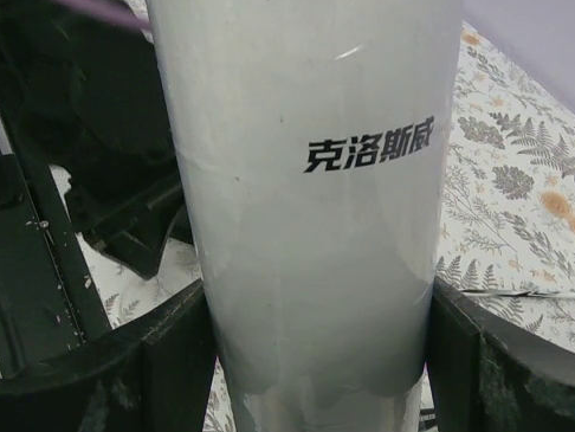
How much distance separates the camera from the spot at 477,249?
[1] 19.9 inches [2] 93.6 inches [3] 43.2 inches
[1] 19.9 inches
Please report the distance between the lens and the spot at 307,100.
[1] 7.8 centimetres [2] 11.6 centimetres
[1] 7.8 centimetres
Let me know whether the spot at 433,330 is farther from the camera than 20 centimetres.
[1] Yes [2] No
[2] No
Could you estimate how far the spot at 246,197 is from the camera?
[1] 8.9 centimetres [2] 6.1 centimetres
[1] 8.9 centimetres
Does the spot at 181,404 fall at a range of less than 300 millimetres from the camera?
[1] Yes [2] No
[1] Yes
